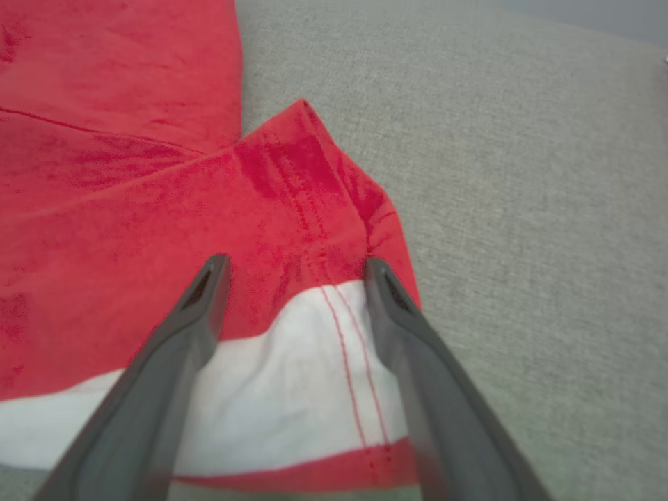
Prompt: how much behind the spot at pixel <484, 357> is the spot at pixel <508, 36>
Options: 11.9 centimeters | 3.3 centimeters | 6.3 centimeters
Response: 11.9 centimeters

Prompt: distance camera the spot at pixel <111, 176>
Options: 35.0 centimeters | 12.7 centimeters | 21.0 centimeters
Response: 12.7 centimeters

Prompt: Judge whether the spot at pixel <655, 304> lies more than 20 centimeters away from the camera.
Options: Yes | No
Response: No

